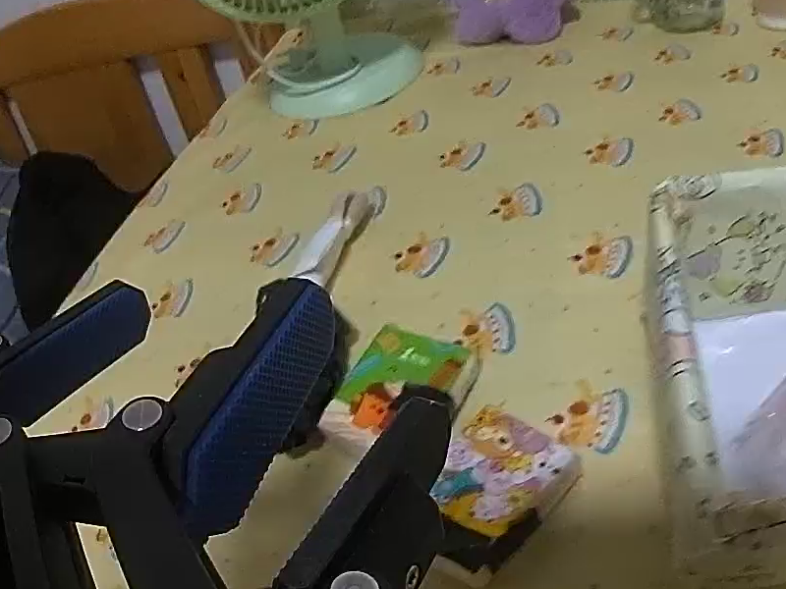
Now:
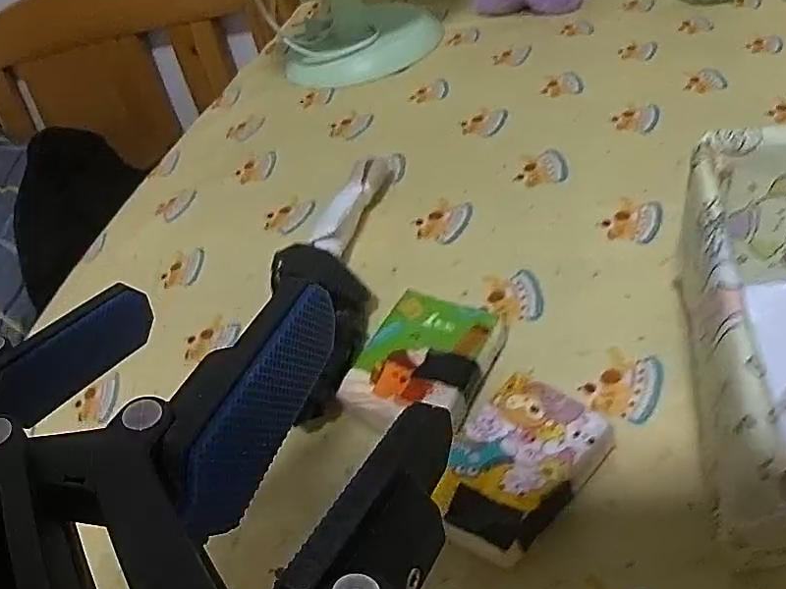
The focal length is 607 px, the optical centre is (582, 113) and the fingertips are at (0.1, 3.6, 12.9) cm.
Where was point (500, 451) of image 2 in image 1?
[470, 480]
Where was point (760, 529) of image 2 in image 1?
[705, 560]
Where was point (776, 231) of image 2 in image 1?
[737, 270]
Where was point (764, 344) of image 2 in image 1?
[714, 386]
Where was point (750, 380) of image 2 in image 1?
[692, 424]
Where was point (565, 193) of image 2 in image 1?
[539, 227]
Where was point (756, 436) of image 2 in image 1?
[695, 476]
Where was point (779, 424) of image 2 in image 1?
[720, 464]
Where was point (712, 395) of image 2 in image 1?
[665, 433]
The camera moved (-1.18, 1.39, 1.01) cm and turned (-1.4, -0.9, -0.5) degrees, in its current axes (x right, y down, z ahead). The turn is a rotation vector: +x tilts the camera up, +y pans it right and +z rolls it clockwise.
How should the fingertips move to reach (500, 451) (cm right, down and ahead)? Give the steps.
Same point in image 1: (470, 480)
Lens distortion: too large to triangulate
Depth ≈ 20.6 cm
Right of the camera ≈ -3.2 cm
Down from the camera ≈ 13.0 cm
Offset = (right, down, depth) - fingertips = (-3.2, 13.0, 20.6) - (0.1, 3.6, 12.9) = (-3.3, 9.4, 7.7) cm
Between the fingers? no
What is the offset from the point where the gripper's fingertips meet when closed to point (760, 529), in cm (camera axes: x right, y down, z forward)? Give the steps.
Same point in image 1: (705, 560)
Lens distortion: too large to triangulate
Depth ≈ 13.1 cm
Right of the camera ≈ 4.9 cm
Down from the camera ≈ 11.3 cm
Offset = (right, down, depth) - fingertips = (4.9, 11.3, 13.1) - (0.1, 3.6, 12.9) = (4.8, 7.7, 0.2) cm
Between the fingers? no
